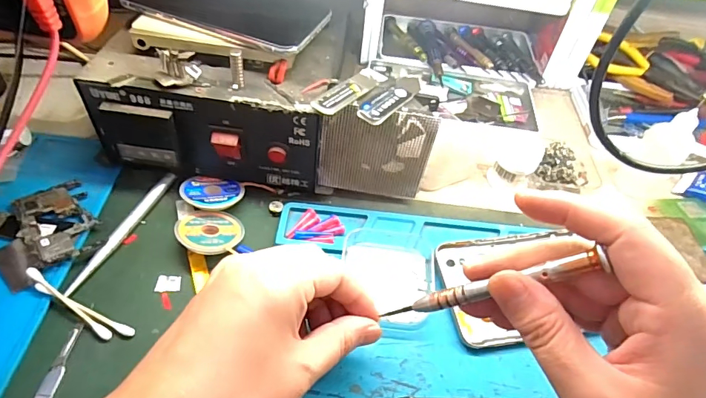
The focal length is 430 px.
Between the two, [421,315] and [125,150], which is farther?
[125,150]

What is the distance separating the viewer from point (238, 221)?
1.053 ft

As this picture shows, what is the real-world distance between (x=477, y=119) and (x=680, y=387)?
32.2 cm

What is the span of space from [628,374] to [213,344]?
0.161 m

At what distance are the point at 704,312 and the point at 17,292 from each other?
13.90 inches

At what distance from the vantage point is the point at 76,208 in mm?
315

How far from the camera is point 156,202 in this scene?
1.078 ft

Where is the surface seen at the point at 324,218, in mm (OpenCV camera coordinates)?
(-22, 15, 330)

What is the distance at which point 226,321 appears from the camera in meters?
0.182

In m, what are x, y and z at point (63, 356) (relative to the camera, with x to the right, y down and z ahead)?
(-0.168, 0.091, 0.252)

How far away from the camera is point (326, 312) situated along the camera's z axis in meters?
0.251

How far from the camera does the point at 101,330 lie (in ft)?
0.859

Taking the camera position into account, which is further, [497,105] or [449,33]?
[449,33]

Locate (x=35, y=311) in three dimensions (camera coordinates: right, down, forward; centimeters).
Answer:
(-19.4, 6.9, 26.6)

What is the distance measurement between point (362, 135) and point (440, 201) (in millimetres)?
97

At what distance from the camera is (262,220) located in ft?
1.085

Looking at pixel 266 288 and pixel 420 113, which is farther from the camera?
pixel 420 113

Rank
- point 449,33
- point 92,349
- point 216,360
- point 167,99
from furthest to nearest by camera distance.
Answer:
point 449,33 → point 167,99 → point 92,349 → point 216,360

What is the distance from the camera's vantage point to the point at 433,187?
369mm

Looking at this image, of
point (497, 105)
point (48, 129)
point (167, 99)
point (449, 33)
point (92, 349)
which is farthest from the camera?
point (449, 33)

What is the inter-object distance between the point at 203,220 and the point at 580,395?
250 mm

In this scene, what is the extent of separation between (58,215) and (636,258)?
348mm

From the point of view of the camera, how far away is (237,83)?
0.956 ft
